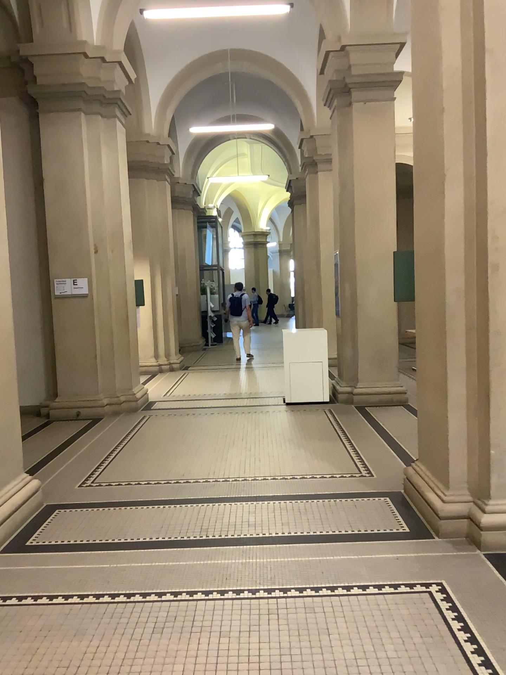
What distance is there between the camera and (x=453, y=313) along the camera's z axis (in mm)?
3432

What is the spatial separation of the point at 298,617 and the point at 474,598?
2.87 ft

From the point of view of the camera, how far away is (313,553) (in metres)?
3.25

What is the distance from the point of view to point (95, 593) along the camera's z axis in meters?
2.90

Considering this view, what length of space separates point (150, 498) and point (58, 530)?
0.74m

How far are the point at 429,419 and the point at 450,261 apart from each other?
3.64 ft

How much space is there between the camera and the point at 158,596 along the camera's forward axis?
2850 mm

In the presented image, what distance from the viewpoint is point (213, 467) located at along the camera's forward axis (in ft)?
16.1

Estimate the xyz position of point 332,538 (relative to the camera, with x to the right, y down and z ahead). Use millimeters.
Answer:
(493, 1277, 3451)

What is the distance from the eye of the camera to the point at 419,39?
11.4ft

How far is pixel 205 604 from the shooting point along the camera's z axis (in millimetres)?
2758

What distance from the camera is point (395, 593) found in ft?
9.12

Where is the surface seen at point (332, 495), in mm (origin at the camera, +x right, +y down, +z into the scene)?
(593, 1225, 4152)

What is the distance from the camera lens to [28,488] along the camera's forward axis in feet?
13.3

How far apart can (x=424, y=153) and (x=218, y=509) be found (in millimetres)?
2770

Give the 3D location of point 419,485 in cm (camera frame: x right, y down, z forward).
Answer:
(113, 105, 380)

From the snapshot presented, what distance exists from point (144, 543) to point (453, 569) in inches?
70.9
